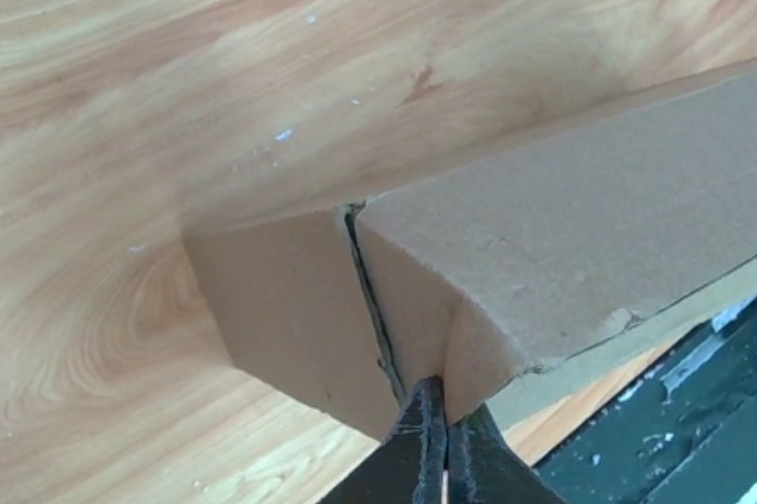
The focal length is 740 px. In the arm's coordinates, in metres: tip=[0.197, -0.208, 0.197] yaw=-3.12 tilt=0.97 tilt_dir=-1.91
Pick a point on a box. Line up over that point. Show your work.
Box: pixel (496, 275)
Going straight down, the gripper lands at: (241, 342)
Gap right in the picture ≈ -0.002 m
Gap up in the picture ≈ 0.024 m
Picture right, in the arm's axes = (cos(yaw), sin(yaw)) = (cos(-3.12), sin(-3.12)) = (-1.000, -0.022)
Picture up, in the arm's axes = (-sin(yaw), cos(yaw)) = (0.022, -1.000)
Move = gap right · picture right + gap up · picture up = -0.002 · (-1.000, -0.022) + 0.024 · (0.022, -1.000) = (0.003, -0.024) m
New position = tip + move = (0.197, -0.208) + (0.003, -0.024) = (0.200, -0.232) m
Distance to move = √(0.003² + (-0.024)²) = 0.024 m
Lined up already (within 0.02 m)? 0.024 ≥ 0.02, so no
